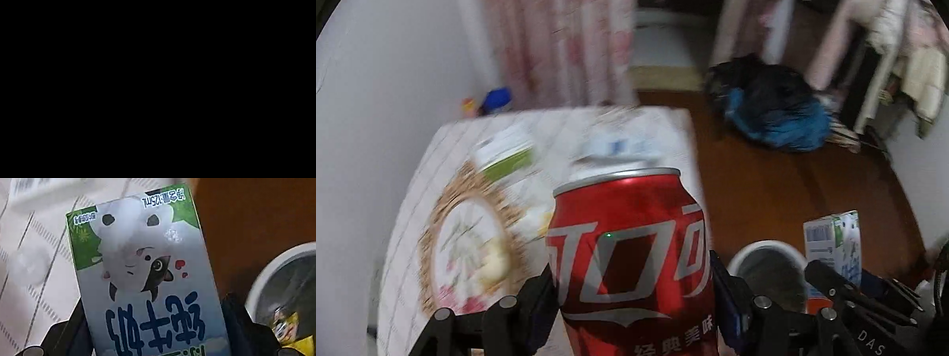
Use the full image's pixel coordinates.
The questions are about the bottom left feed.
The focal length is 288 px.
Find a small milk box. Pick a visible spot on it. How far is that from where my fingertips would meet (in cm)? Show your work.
Where the fingertips would meet: at (162, 304), depth: about 12.9 cm
Small milk box: at (153, 305), depth: about 9.8 cm
Ahead = object depth - fingertip depth = 9.8 - 12.9 = -3.1 cm
Right of the fingertips: about -0.4 cm
Down from the fingertips: about -0.8 cm
Distance = sqrt(ahead^2 + right^2 + down^2) = sqrt((-3.1)^2 + (-0.4)^2 + (-0.8)^2) = 3.2 cm
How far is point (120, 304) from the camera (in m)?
0.098
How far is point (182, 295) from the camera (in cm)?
9.9
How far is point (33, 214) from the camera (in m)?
0.328
